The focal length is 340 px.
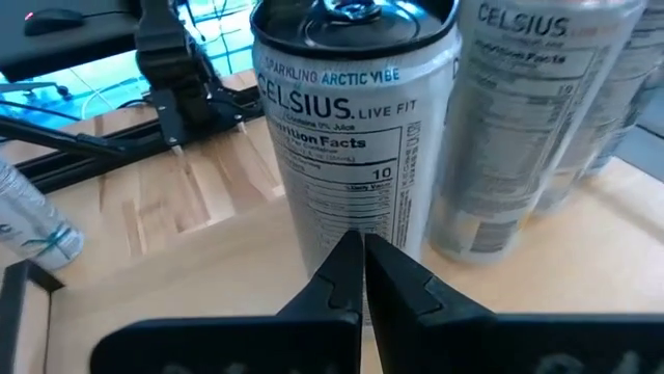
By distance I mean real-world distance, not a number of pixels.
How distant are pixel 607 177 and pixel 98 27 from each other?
1006 millimetres

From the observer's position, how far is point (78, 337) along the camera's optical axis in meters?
0.19

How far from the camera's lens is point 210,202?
0.46 meters

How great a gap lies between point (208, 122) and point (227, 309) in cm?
41.8

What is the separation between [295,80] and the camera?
0.253 ft

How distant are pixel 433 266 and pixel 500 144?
0.10 meters

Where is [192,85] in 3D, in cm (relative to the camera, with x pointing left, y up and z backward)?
(21.8, 15.0, -49.8)

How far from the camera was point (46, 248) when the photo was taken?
1.227 ft

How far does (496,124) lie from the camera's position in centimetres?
13.2

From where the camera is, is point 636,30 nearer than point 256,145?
Yes

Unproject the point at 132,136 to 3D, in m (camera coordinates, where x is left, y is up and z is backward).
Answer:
(0.341, 0.083, -0.551)

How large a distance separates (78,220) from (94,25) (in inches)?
23.38

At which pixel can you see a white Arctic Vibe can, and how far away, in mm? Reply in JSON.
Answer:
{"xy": [353, 124], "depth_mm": 80}

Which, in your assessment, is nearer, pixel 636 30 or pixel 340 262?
pixel 340 262

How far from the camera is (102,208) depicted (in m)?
0.46

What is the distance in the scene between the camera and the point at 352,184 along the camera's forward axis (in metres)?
0.10

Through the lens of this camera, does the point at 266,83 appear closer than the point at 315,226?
Yes

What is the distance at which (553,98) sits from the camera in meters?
0.12
